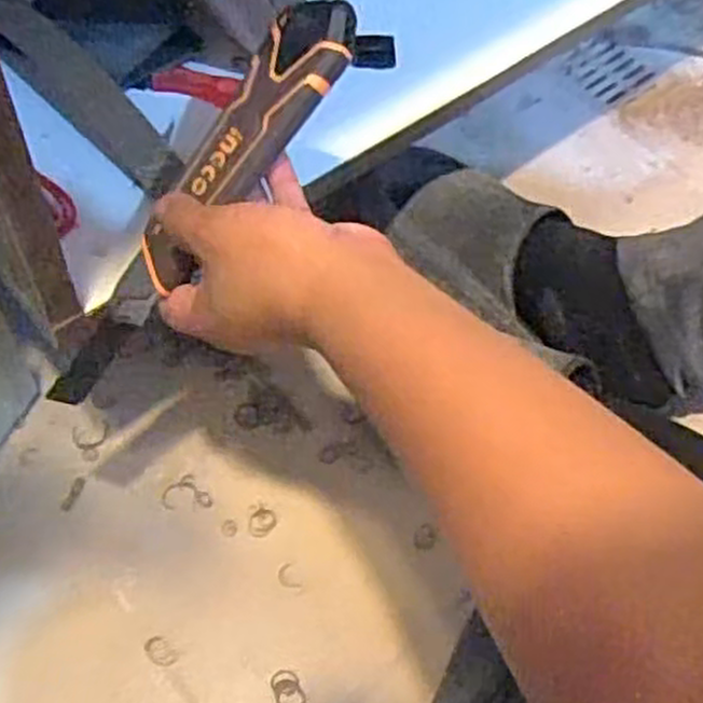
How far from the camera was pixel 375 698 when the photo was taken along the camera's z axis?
1.749 ft

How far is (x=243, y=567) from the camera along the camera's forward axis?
1.886 ft

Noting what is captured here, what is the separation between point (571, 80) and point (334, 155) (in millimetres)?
410

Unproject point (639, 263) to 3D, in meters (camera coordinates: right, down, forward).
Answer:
(0.196, -0.060, 0.593)

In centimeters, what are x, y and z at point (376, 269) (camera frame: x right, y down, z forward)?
(1.1, -3.6, 37.9)

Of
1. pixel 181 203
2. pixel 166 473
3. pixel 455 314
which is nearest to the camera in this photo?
pixel 455 314

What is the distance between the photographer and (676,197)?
78.4 centimetres

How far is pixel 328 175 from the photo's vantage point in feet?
1.80

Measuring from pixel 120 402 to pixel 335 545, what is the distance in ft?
0.62

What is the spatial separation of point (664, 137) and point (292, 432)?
0.47 m

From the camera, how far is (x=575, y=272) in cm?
62.1

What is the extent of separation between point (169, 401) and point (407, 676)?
252 mm

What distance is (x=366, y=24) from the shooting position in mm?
615

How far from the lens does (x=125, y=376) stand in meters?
0.64

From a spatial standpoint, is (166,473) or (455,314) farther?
(166,473)

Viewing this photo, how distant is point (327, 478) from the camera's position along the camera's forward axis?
615 millimetres

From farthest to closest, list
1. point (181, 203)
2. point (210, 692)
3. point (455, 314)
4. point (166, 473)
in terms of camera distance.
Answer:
point (166, 473) > point (210, 692) > point (181, 203) > point (455, 314)

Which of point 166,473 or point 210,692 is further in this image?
point 166,473

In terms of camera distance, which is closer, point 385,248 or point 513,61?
point 385,248

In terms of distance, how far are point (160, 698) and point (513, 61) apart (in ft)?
1.58

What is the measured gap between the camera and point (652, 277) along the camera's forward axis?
0.58 m

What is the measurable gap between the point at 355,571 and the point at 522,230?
0.881 ft

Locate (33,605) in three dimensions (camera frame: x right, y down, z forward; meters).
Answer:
(-0.202, 0.162, 0.549)
